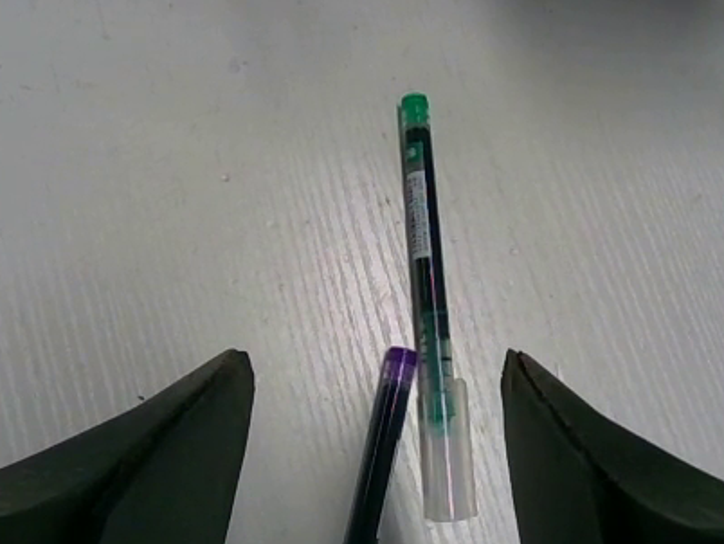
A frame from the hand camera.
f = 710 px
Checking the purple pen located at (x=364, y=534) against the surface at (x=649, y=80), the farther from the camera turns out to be the surface at (x=649, y=80).
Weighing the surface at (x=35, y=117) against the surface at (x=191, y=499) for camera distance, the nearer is the surface at (x=191, y=499).
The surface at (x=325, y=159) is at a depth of 243 mm.
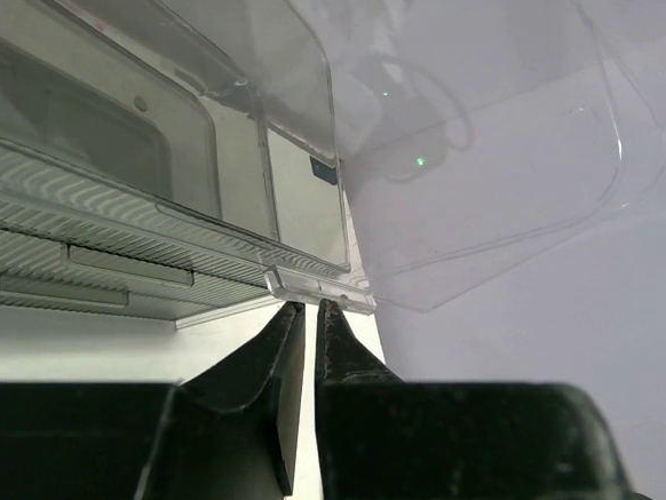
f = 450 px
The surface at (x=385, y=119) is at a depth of 678 mm.
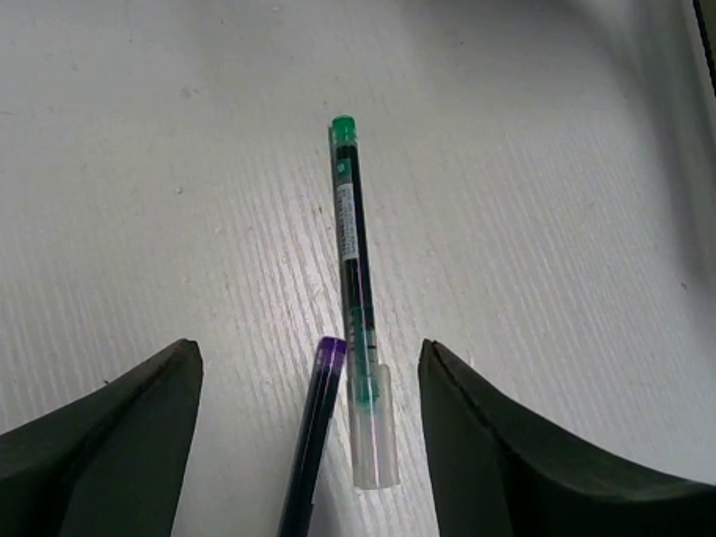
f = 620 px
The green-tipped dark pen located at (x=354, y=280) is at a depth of 230 mm.
